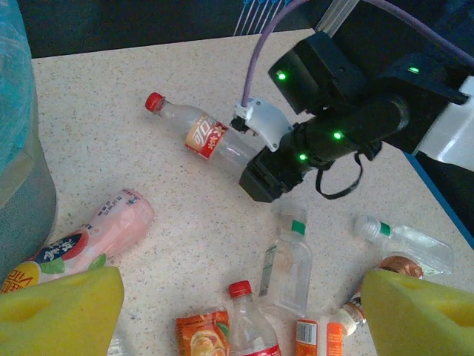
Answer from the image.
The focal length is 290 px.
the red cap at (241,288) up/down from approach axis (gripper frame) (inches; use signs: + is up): -9.1
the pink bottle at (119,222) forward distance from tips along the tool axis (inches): 8.2
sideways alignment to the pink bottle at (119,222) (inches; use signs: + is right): -5.6
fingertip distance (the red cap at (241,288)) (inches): 12.1
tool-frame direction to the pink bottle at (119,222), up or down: down
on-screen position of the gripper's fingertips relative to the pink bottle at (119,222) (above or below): below
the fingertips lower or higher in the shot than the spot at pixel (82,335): higher
